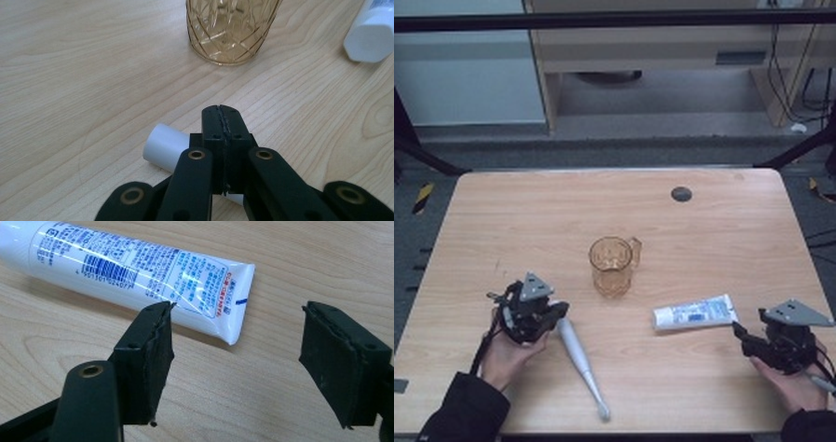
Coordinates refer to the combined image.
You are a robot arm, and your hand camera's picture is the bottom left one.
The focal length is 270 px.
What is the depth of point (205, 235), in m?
0.21
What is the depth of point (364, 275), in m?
0.19
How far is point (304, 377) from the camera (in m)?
0.15
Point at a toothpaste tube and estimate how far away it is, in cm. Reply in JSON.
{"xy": [126, 272], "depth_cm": 15.1}
